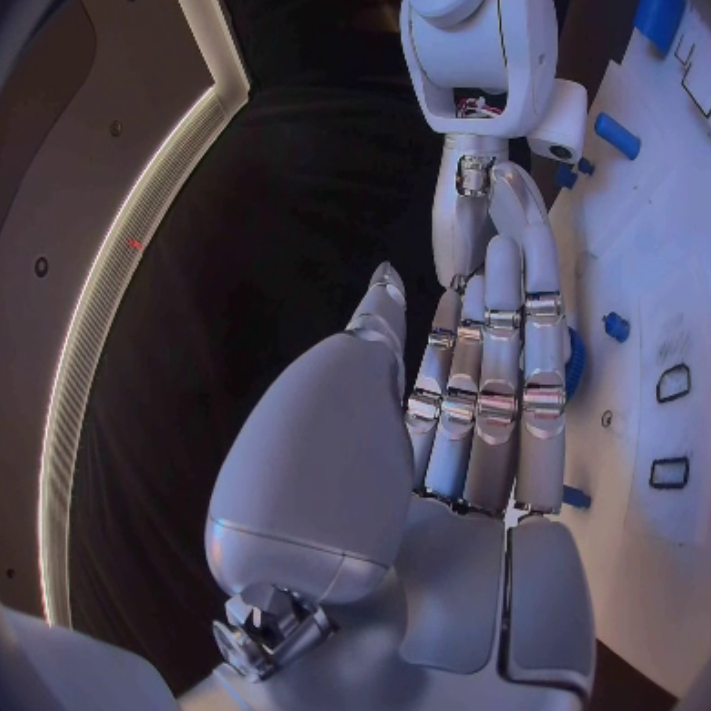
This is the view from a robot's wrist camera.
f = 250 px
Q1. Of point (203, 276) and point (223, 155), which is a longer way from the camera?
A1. Point (223, 155)

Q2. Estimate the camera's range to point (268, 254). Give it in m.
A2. 0.796 metres

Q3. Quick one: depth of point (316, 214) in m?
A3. 0.791 metres

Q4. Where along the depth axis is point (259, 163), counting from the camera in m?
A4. 0.947 metres

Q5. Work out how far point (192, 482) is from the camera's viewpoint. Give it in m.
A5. 0.673 metres

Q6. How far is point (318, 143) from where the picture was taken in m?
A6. 0.885 metres

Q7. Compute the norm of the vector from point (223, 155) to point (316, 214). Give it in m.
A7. 0.789 metres

